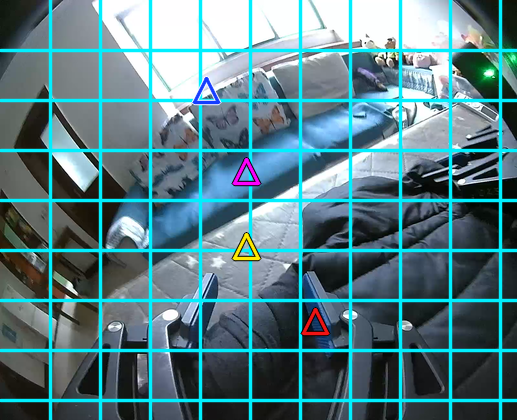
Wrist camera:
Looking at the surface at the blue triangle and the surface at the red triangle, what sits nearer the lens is the surface at the red triangle.
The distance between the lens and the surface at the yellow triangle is twenty-nine centimetres.
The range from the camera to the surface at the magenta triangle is one hundred eleven centimetres.
